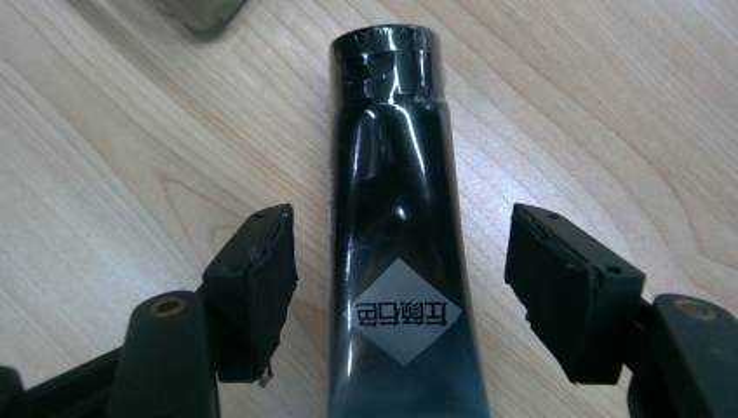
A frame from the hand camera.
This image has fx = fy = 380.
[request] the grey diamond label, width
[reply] 0.9 inches.
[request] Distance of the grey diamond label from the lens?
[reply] 4.3 inches.
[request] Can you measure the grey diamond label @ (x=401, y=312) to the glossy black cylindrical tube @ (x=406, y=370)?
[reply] 0.6 inches.
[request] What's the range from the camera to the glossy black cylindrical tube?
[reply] 4.2 inches.
